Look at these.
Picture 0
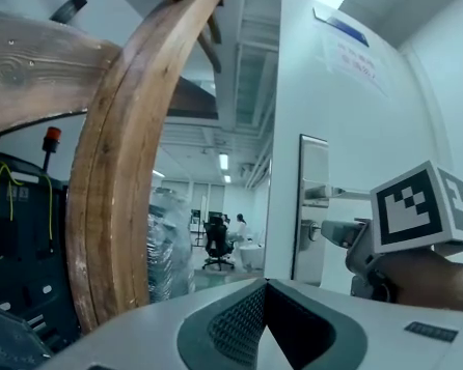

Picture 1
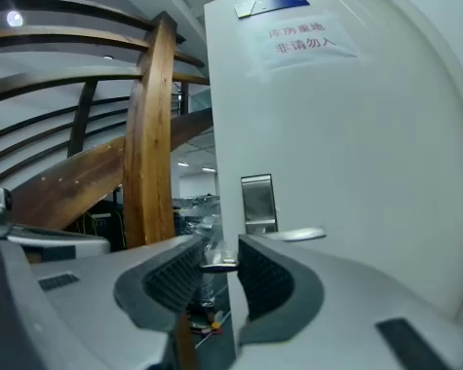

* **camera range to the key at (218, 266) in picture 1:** 0.11 meters
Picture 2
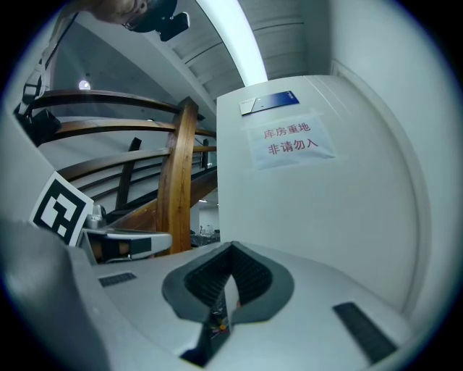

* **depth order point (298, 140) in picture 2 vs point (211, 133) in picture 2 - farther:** Point (211, 133) in picture 2
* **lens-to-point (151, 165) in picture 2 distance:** 1.71 meters
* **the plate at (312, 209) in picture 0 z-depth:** 0.27 meters
